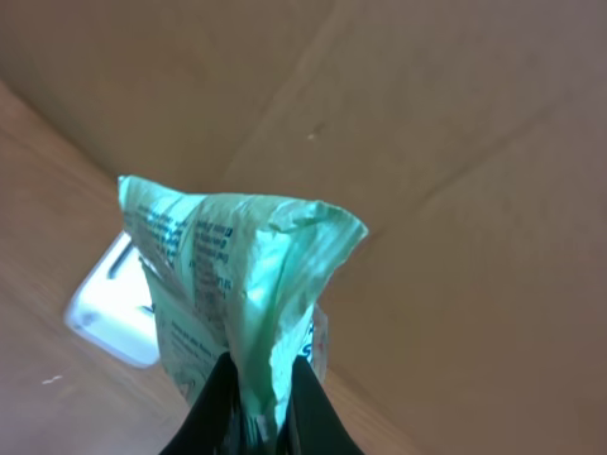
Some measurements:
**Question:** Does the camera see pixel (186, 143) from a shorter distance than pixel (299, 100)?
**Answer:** no

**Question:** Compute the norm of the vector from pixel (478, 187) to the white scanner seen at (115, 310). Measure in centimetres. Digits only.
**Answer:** 29.7

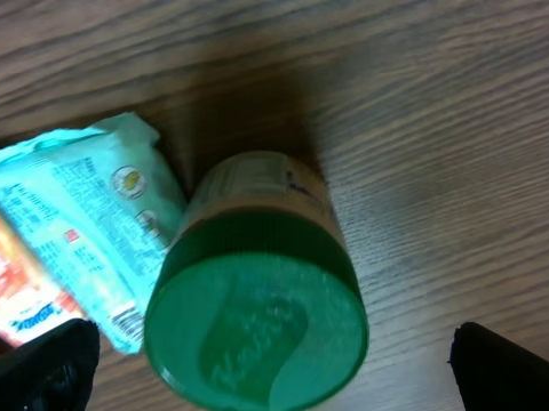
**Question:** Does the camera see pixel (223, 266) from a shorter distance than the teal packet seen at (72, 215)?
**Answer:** yes

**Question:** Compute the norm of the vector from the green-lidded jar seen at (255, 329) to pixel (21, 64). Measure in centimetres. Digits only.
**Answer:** 14.2

